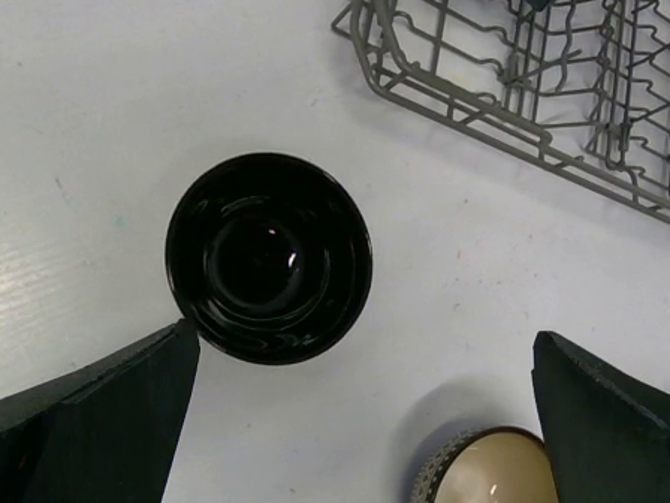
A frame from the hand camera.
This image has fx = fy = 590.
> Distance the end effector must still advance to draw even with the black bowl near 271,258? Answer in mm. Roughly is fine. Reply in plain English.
Close to 150mm.
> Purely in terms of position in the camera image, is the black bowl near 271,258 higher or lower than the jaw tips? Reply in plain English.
In the camera image, the black bowl near 271,258 appears higher than the jaw tips.
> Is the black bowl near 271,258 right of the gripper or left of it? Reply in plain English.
Left!
